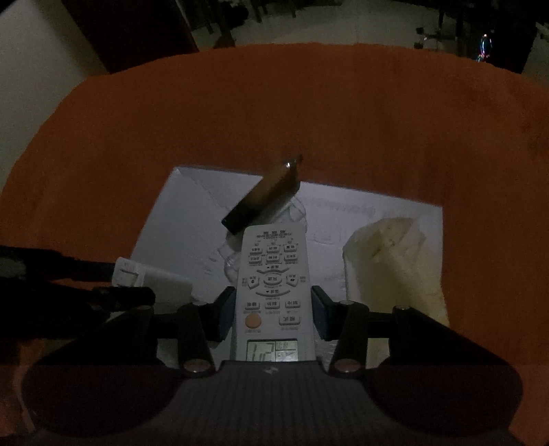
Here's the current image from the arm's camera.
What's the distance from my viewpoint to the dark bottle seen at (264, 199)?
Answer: The dark bottle seen at (264, 199) sits about 25.9 centimetres away.
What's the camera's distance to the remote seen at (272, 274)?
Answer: 12.8 centimetres or so.
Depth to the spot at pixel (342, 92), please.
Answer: Somewhere near 32.5 centimetres.
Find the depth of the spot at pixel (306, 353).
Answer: It's roughly 10.7 centimetres from the lens.
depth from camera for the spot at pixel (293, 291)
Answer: 12.3 centimetres or so.
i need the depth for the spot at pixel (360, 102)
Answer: It's roughly 30.9 centimetres from the lens.
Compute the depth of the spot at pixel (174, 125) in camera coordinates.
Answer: I'd say 38.3 centimetres.
